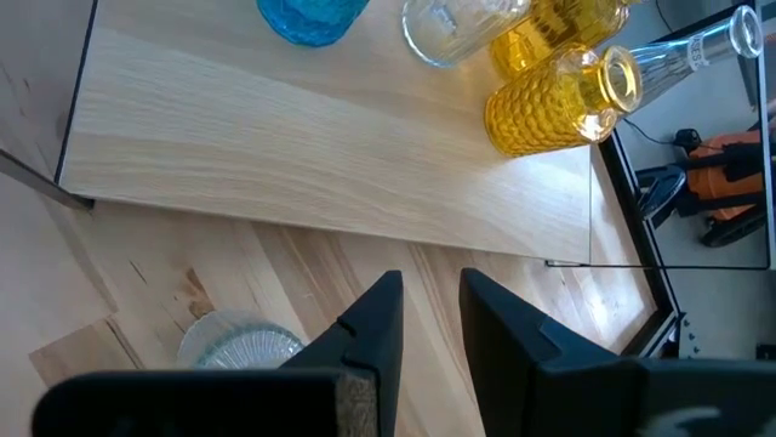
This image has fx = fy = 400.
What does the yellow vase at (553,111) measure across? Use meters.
0.061

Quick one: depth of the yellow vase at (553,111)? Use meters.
0.268

